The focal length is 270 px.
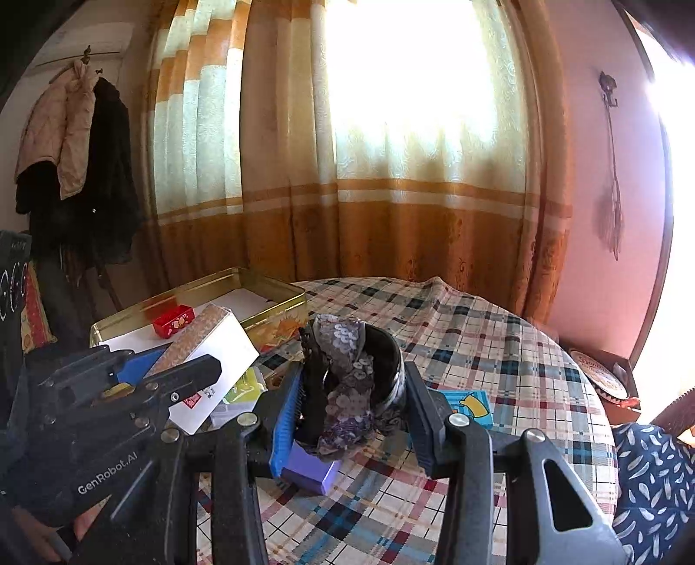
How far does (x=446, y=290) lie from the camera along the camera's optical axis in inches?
16.44

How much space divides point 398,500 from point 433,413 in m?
0.116

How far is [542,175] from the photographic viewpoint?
0.441 m

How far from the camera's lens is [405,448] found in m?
0.185

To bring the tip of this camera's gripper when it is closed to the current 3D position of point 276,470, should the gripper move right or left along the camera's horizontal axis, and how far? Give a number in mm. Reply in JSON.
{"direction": "left", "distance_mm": 23}

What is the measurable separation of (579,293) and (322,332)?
84.8cm

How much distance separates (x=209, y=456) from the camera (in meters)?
0.062

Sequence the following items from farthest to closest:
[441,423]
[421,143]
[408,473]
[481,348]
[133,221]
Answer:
[133,221] → [421,143] → [481,348] → [408,473] → [441,423]

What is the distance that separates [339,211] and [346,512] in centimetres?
70.8

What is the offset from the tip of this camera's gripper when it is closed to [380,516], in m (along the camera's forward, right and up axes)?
(0.002, 0.019, -0.106)

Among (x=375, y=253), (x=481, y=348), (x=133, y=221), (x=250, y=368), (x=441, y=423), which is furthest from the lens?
(x=133, y=221)

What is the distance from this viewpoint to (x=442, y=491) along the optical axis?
142 millimetres

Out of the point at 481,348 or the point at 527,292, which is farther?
the point at 527,292

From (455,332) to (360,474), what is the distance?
0.740 ft

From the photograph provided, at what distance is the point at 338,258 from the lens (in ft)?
2.623

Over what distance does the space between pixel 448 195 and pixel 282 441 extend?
0.643 meters

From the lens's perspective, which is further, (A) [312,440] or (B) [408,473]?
(B) [408,473]

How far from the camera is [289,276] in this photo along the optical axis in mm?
887

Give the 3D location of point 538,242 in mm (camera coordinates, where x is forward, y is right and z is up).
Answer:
(504, 440, 133)

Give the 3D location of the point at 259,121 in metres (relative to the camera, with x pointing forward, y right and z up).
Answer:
(0.653, -0.280, 0.547)

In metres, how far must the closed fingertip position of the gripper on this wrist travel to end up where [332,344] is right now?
0.025

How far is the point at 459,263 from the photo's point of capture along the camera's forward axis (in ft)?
2.107

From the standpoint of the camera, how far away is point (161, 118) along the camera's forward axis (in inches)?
36.34

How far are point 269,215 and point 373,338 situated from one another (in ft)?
2.528

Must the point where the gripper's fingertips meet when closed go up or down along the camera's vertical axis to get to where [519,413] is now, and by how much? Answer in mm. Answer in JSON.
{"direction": "down", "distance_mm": 68}

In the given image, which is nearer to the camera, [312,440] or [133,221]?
[312,440]

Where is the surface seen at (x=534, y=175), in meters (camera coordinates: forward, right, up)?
(0.445, 0.410, 0.276)
